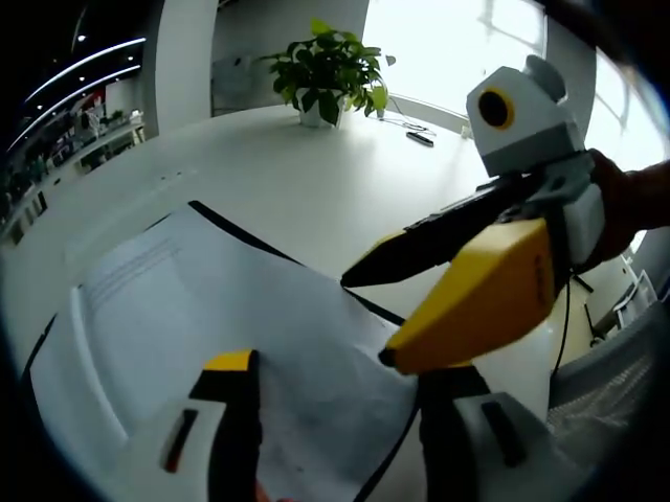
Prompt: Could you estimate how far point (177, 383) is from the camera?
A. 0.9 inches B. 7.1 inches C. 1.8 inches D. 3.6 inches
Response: D

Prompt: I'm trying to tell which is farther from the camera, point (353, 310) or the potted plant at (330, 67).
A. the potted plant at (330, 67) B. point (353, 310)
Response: A

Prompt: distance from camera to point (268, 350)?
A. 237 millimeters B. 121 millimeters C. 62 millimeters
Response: B

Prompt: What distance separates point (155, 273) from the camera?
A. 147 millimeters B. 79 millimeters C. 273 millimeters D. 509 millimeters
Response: A

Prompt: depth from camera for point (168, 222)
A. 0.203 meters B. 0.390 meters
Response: A

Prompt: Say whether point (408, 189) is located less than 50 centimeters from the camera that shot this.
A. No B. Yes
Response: B

